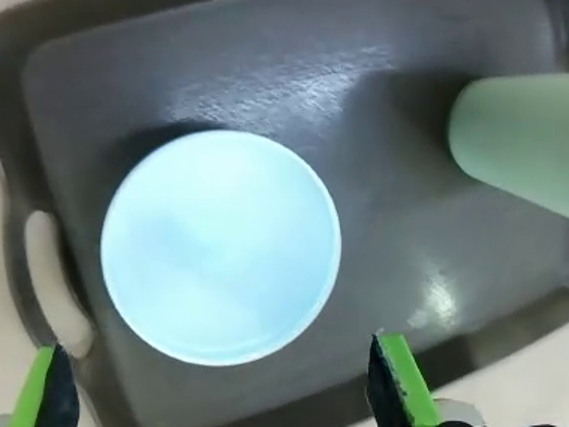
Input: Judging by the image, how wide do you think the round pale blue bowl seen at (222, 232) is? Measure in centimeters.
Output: 11.5 centimeters
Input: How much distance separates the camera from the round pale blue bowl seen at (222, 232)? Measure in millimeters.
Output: 281 millimeters
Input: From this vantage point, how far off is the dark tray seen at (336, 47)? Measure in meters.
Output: 0.304 meters
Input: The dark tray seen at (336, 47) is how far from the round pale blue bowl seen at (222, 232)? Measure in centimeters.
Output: 12.4 centimeters
